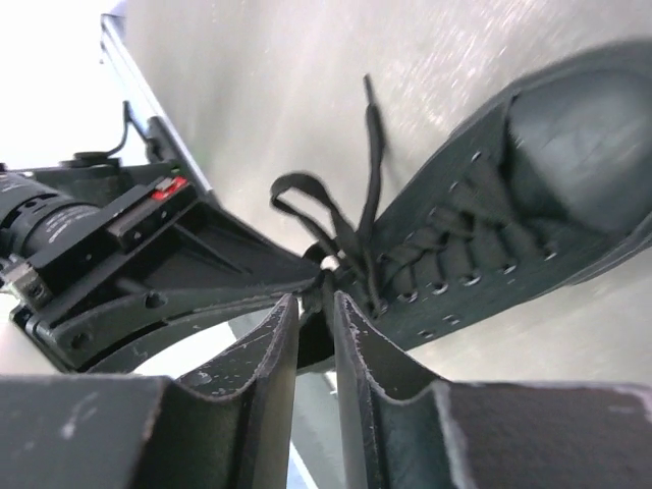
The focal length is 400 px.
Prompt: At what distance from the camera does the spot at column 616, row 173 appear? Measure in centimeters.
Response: 13.2

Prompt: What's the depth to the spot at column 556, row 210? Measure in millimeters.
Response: 147

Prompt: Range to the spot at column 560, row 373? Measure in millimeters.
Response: 205

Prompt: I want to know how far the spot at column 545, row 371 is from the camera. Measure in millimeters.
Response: 211

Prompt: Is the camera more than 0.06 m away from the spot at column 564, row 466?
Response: no

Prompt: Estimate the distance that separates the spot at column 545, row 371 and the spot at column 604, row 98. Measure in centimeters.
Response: 14.2

